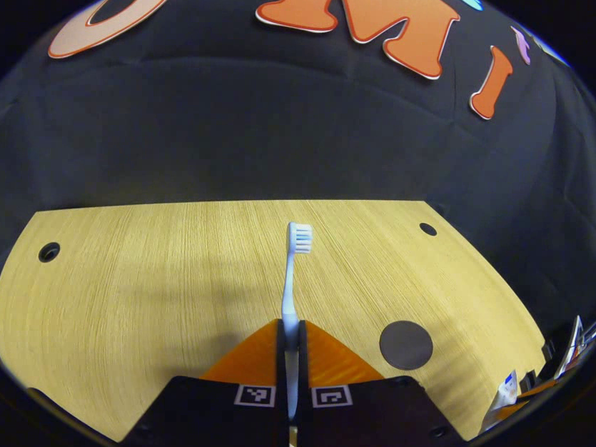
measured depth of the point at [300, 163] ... 44.1 cm
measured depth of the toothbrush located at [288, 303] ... 15.1 cm
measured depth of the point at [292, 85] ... 31.2 cm
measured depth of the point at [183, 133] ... 31.1 cm
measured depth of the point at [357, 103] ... 37.0 cm
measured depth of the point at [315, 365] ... 8.6 cm
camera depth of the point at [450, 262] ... 45.3 cm
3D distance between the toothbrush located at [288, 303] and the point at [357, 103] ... 41.0 cm
